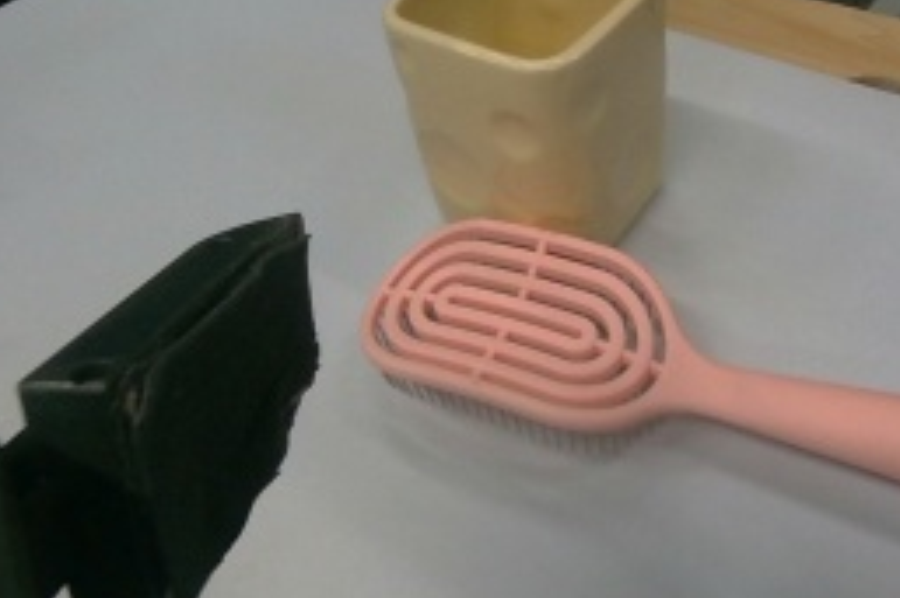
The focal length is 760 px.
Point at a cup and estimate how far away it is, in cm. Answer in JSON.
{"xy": [541, 85], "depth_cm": 24.0}
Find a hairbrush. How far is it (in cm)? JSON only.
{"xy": [593, 351], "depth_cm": 26.0}
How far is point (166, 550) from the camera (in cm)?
6.3
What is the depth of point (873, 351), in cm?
28.1
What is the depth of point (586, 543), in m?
0.243
